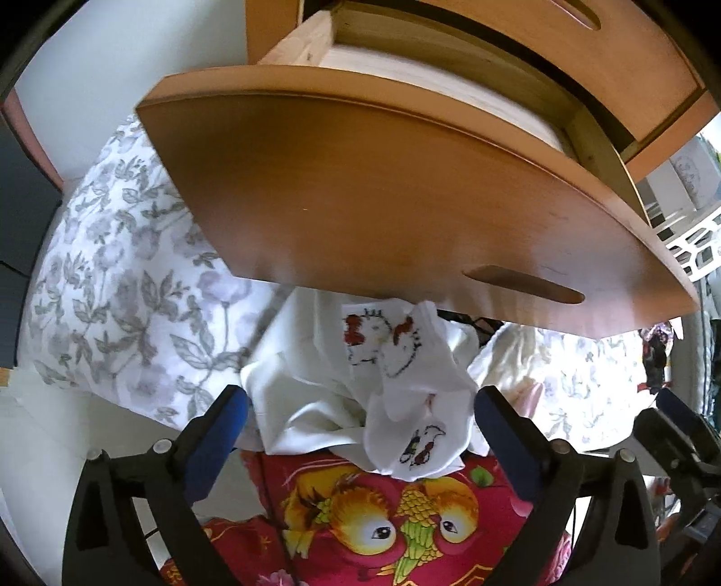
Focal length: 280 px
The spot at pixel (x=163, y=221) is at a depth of 30.0cm.
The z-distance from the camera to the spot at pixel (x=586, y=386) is 35.4cm.
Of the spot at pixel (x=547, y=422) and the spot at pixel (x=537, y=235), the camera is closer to the spot at pixel (x=537, y=235).
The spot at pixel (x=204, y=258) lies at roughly 30.0cm from the camera.
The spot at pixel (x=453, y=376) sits 16.2cm from the camera.
